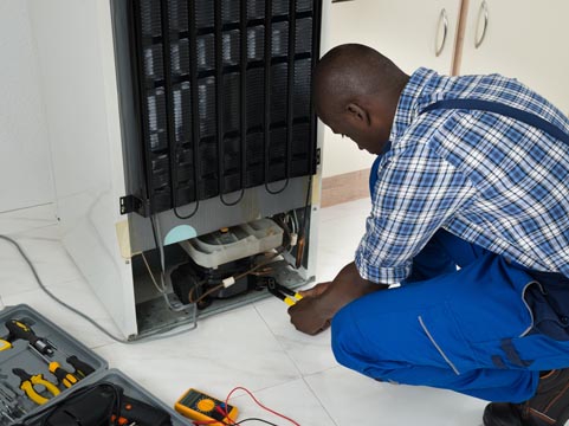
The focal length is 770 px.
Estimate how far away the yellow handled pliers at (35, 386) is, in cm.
172.5
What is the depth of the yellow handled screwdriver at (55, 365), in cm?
175.0
